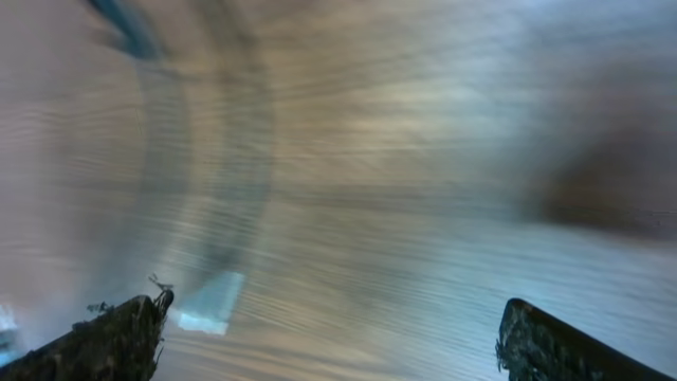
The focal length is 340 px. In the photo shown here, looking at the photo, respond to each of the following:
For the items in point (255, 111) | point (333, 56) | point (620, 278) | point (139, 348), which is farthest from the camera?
point (255, 111)

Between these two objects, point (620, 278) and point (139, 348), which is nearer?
point (139, 348)

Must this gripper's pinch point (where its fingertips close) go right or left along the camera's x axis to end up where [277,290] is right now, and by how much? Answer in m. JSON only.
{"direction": "left", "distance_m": 0.035}

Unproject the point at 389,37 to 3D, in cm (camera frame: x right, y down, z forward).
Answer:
(2.1, -5.9, 13.3)

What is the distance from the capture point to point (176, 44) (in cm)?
20.4

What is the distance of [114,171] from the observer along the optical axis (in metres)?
0.288

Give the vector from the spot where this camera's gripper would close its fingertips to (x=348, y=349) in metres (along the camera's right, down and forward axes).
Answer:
(0.007, 0.054, 0.094)

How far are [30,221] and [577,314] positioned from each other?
2.003ft

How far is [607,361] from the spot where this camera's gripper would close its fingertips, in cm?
6.0

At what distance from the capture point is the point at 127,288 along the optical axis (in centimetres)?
33.6

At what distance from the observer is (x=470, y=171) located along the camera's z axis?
0.129m

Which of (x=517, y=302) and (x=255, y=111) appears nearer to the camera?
(x=517, y=302)

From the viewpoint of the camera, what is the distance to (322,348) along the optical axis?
0.659 feet

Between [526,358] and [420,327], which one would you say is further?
[420,327]

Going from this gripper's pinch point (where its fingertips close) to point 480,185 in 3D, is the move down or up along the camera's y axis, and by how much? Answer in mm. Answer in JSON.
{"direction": "up", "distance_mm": 36}

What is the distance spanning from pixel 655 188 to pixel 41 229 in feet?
1.936

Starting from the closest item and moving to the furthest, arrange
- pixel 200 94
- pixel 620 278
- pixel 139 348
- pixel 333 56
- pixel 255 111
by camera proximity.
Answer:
1. pixel 139 348
2. pixel 620 278
3. pixel 333 56
4. pixel 255 111
5. pixel 200 94

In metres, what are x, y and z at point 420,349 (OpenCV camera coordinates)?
(0.040, 0.076, 0.162)

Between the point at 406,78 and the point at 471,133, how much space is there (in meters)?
0.033

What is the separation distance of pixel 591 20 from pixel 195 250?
0.819 ft

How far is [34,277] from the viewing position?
0.529 metres

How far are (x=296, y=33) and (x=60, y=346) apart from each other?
0.140 m

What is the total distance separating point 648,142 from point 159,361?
406 mm

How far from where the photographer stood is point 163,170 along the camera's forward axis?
246 mm

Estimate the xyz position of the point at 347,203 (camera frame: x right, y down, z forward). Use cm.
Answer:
(0.6, 0.7, 16.4)

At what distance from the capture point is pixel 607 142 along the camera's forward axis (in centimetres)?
10.4

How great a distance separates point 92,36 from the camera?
0.253m
